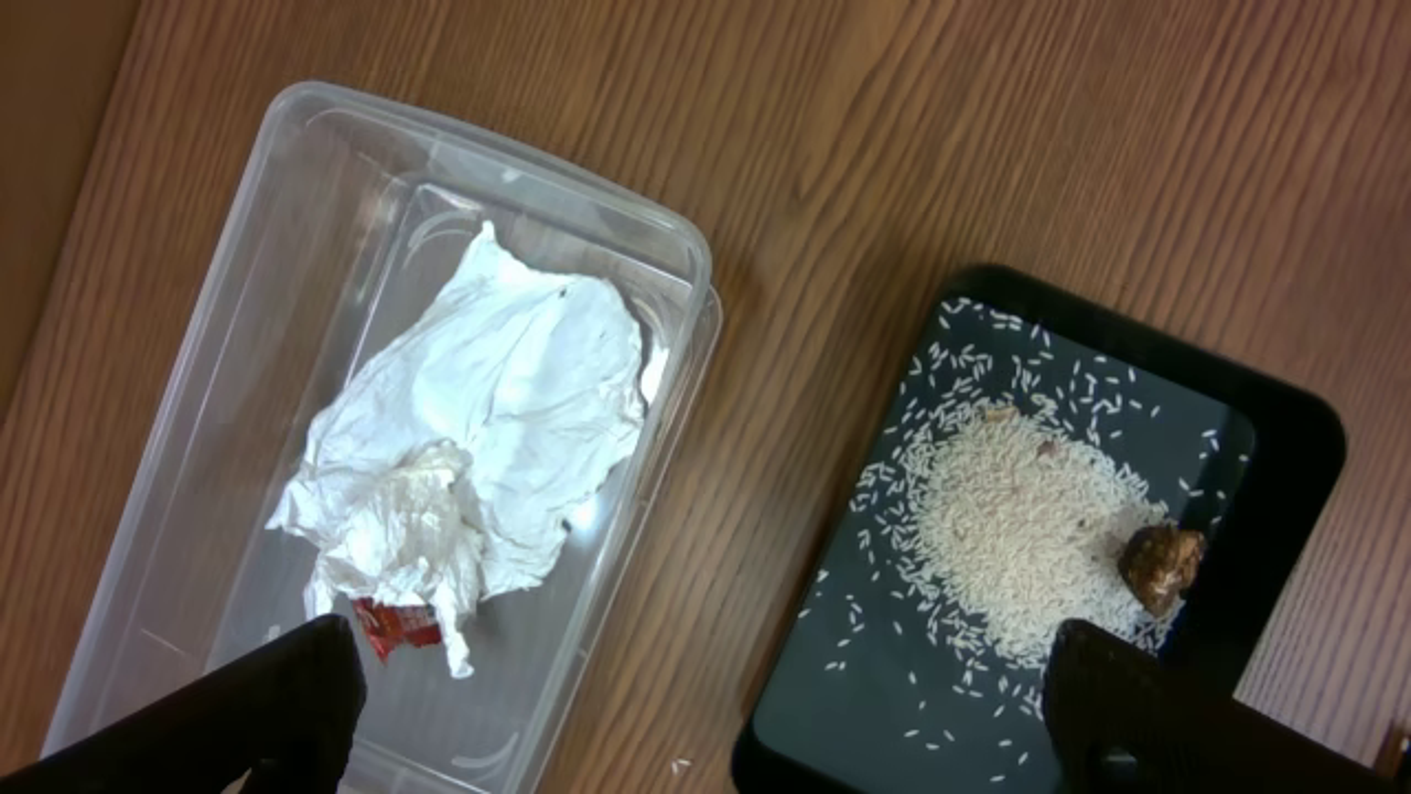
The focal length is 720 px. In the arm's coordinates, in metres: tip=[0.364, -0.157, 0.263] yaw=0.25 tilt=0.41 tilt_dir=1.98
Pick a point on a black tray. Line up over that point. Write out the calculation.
Black tray: pixel (825, 742)
Where the gripper would land: (737, 450)
Offset right in the picture ~ 0.046 m
Offset up in the picture ~ -0.148 m
Picture right, in the arm's axes = (cos(yaw), sin(yaw)) = (cos(0.25), sin(0.25)) = (0.969, 0.247)
Picture up, in the arm's axes = (-sin(yaw), cos(yaw)) = (-0.247, 0.969)
Move = offset right * picture right + offset up * picture up = 0.046 * (0.969, 0.247) + (-0.148) * (-0.247, 0.969) = (0.081, -0.132) m
Goal = tip + move = (0.364, -0.157) + (0.081, -0.132) = (0.445, -0.289) m
Length of the move = sqrt(0.081**2 + (-0.132)**2) = 0.155 m
Lined up already (within 0.02 m)? 0.155 >= 0.02, so no
